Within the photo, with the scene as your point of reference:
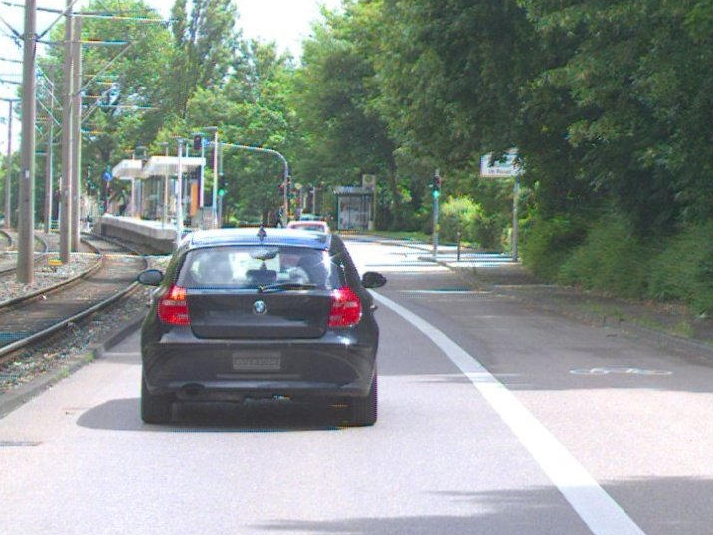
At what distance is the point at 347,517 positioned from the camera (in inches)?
693

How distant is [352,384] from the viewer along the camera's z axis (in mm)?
23508

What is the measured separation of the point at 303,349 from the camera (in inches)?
926

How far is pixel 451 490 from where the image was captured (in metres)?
19.4

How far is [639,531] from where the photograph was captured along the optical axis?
1688 cm

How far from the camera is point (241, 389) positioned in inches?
927

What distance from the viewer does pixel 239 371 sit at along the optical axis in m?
23.4
